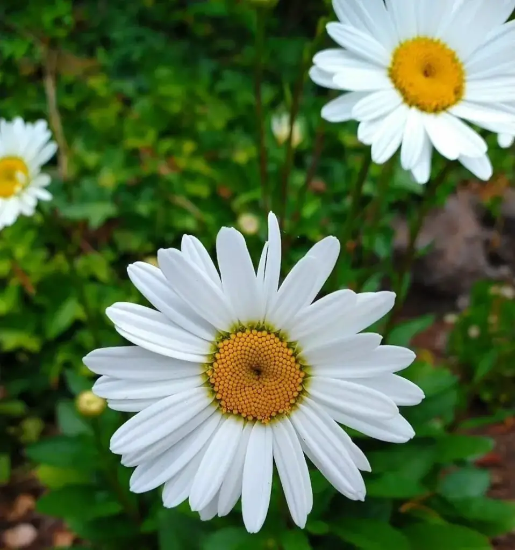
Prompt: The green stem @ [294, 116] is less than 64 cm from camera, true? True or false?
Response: true

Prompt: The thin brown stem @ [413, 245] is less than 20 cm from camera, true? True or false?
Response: false

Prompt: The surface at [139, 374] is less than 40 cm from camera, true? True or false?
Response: true

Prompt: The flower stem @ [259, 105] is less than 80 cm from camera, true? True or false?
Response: true

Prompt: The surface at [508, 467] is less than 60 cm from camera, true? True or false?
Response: true

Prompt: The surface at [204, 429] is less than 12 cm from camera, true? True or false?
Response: false

